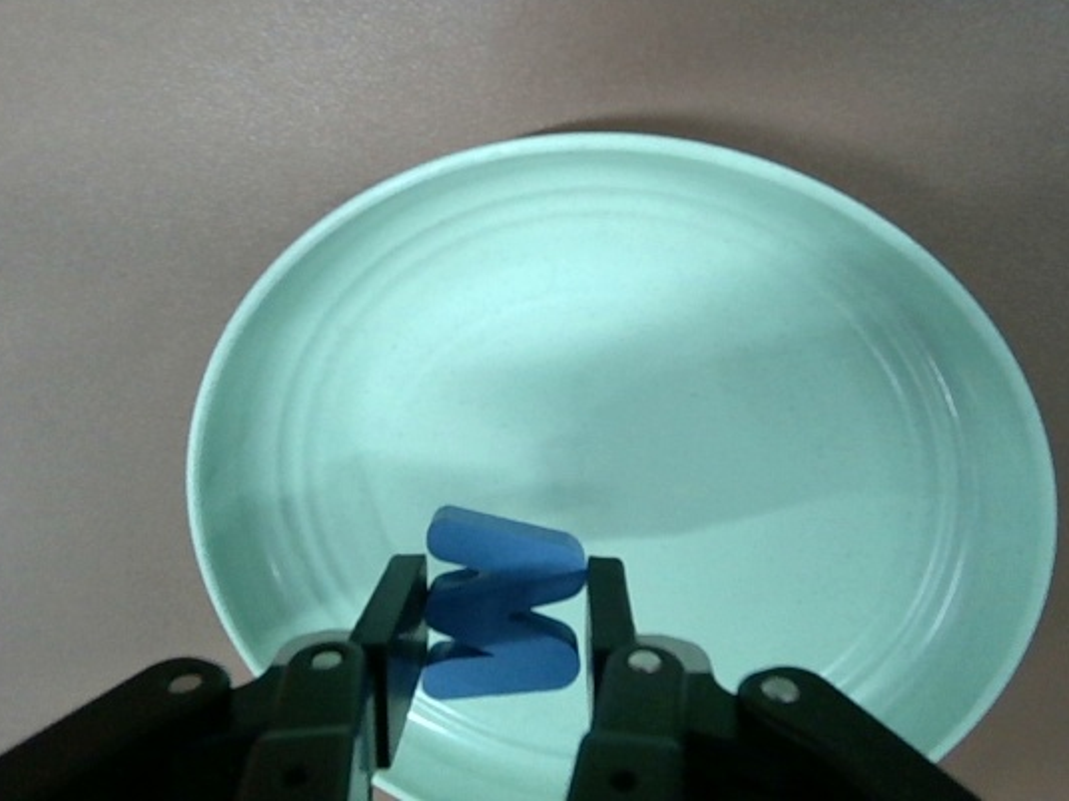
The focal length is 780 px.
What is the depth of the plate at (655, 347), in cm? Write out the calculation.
Physical span: about 18.4 cm
Opposite edges: (209, 372), (1051, 479)
Span in the image = sqrt((1051 - 209)^2 + (479 - 372)^2) = 849 px
Distance = focal length * physical span / span in the image = 780 * 18.4 / 849 = 16.9 cm
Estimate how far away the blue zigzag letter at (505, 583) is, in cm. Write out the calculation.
Physical span: about 3.4 cm
Opposite edges: (502, 692), (507, 520)
Span in the image = sqrt((507 - 502)^2 + (692 - 520)^2) = 172 px
Distance = focal length * physical span / span in the image = 780 * 3.4 / 172 = 15.4 cm
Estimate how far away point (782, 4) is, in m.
0.160
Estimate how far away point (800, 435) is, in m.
0.187
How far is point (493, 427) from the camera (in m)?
0.196
